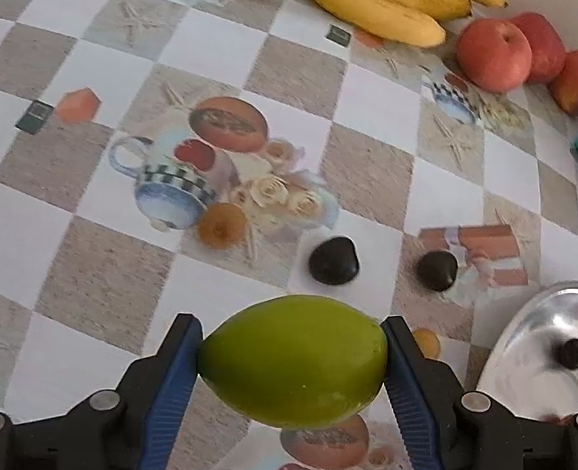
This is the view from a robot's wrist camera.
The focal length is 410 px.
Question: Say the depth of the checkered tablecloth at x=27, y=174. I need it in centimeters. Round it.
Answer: 21 cm from the camera.

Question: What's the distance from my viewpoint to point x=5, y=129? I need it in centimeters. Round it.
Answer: The depth is 22 cm.

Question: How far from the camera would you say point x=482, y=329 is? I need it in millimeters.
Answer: Point x=482, y=329 sits about 257 mm away.

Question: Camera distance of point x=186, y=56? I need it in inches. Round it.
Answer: Point x=186, y=56 sits about 10 in away.

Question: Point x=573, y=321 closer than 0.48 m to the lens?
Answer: yes

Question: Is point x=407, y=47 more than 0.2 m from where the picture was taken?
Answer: yes

